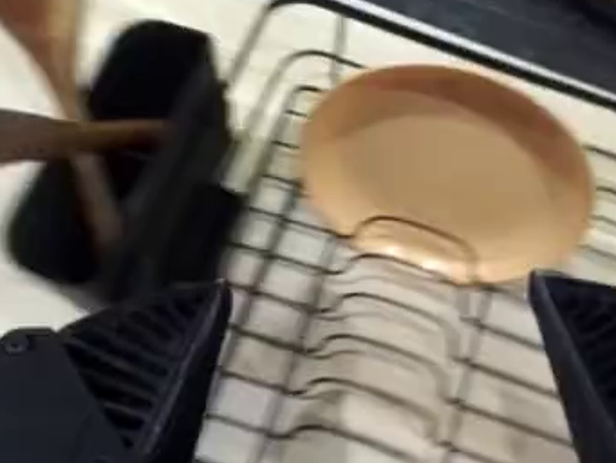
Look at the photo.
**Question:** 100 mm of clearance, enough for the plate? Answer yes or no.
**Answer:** No

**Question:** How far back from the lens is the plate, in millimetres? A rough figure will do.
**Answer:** 411

